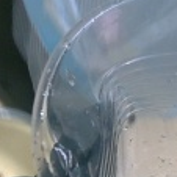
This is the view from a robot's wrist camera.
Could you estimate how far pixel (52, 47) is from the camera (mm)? about 260 mm
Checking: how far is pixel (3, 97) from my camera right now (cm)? about 34.2 cm
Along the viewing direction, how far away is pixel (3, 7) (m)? about 0.365 m
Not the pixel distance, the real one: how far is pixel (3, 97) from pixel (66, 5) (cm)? about 13.8 cm
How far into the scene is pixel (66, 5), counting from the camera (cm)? about 23.7 cm
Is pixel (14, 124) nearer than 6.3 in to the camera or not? no
